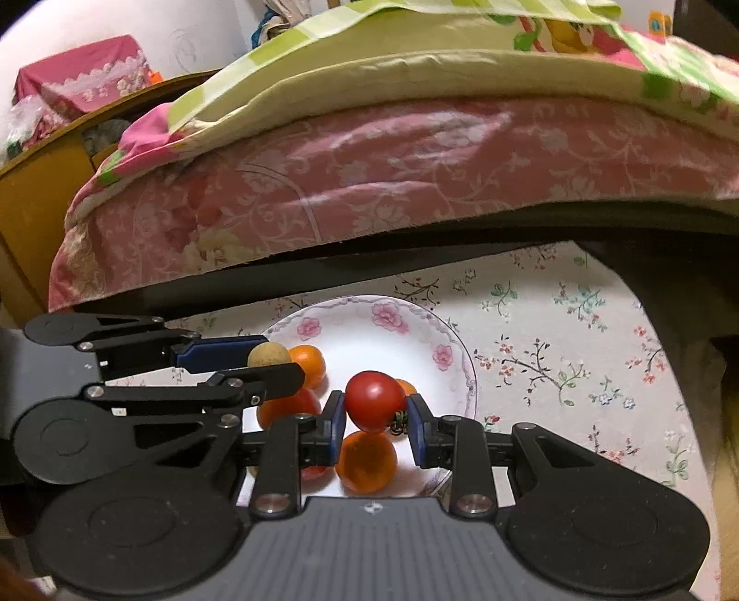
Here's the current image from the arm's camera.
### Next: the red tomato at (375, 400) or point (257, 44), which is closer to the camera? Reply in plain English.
The red tomato at (375, 400) is closer to the camera.

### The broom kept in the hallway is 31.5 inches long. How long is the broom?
The broom is 31.5 inches long.

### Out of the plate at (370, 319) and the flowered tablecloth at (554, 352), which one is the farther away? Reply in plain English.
The plate, I'd say.

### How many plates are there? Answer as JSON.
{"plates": 1}

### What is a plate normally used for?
Serving or holding food.

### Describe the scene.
A black gripper holds a shiny red tomato-like item above a white plate with pink flowers. Round red and orange items are on the plate, which rests on a white flowered cloth. Colorful patterned fabrics are draped in the background.

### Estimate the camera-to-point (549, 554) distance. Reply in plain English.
Somewhere near 4.0 centimeters.

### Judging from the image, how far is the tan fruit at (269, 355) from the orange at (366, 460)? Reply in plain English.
Around 7.6 centimeters.

